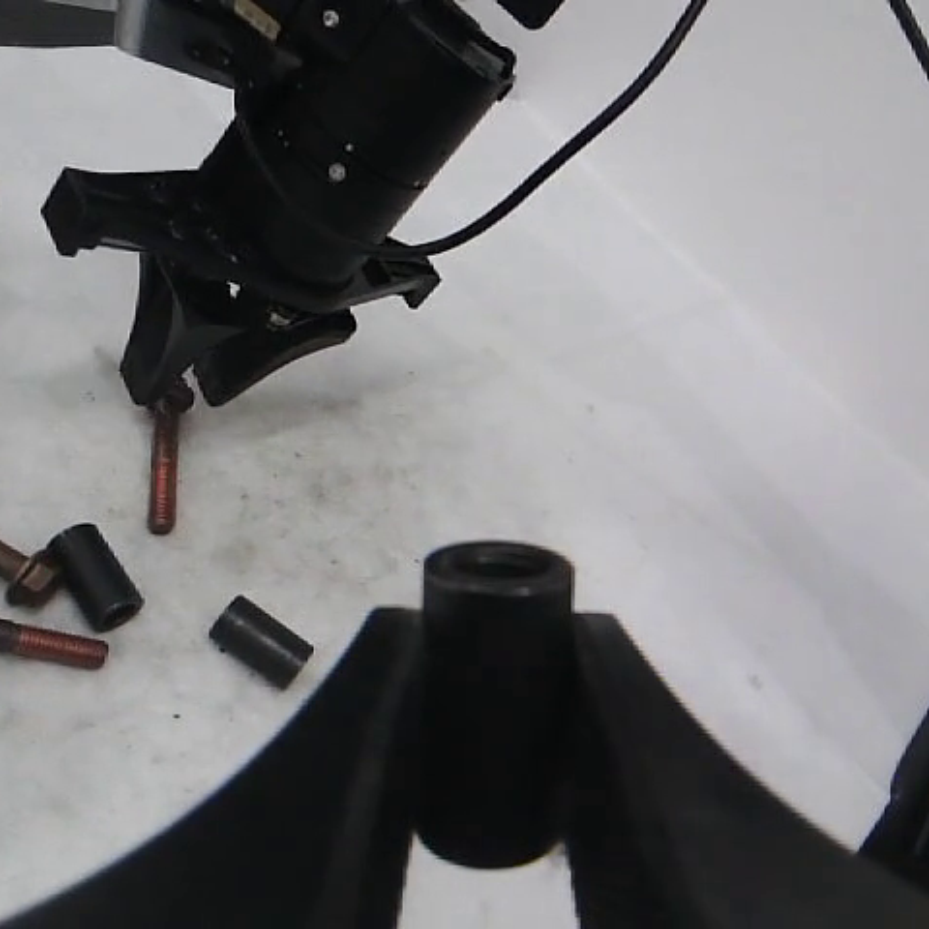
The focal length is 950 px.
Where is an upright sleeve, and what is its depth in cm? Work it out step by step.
Location: (496, 707)
Endpoints: (490, 867), (507, 542)
Size in pixels = √((507 − 490)² + (867 − 542)²) = 325 px
Actual size ≈ 3.6 cm
Distance from the camera = focal length × actual size ÷ size in pixels = 950 × 3.6 ÷ 325 = 10.5 cm
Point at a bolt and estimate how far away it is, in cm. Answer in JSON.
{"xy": [163, 465], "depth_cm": 36.5}
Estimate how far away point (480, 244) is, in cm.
64.8
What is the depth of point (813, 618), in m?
0.528
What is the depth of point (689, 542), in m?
0.521
